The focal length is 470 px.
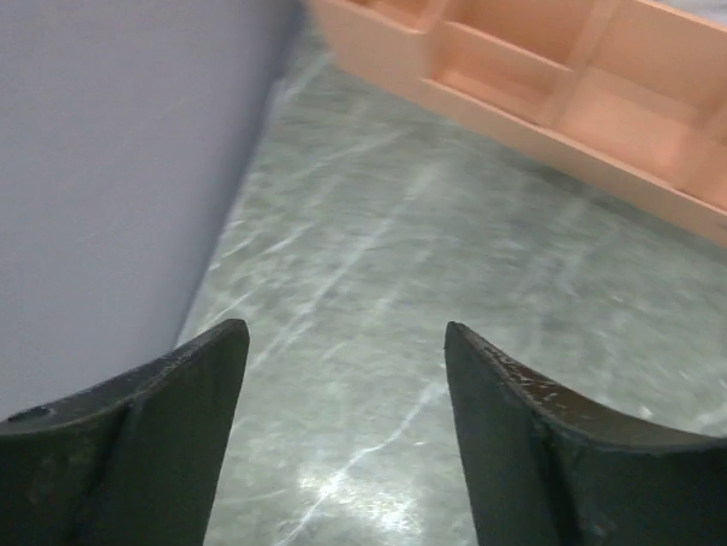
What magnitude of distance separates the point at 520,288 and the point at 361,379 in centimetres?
12.4

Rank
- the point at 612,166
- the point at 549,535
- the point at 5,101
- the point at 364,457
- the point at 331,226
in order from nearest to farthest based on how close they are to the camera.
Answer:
the point at 549,535 → the point at 5,101 → the point at 612,166 → the point at 364,457 → the point at 331,226

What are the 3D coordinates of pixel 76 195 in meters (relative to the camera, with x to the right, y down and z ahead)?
(-0.155, -0.042, 0.251)

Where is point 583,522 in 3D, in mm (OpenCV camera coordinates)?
(29, 32, 60)

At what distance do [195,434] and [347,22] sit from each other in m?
0.260

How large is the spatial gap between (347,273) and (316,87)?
146mm

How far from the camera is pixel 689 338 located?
0.289 meters

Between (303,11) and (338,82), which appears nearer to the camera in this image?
(338,82)

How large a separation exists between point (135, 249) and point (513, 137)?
26.0 cm

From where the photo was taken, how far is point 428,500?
304 mm

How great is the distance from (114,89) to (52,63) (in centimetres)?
3.7

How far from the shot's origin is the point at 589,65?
0.970ft

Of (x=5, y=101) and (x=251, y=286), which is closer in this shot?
(x=5, y=101)

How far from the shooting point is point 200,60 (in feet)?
0.992

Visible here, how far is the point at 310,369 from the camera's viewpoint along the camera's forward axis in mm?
330

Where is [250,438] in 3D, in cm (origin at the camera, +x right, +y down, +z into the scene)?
(-8.0, 11.7, 33.1)

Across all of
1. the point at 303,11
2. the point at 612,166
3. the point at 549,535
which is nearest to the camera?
the point at 549,535

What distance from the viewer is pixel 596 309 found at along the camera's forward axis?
0.301 m

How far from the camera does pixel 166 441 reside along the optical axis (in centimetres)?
8.8

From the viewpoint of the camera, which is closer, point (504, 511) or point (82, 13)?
point (504, 511)

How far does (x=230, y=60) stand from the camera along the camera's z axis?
1.083 ft

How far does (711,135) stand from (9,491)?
1.227 ft

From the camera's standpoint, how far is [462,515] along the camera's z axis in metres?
0.299
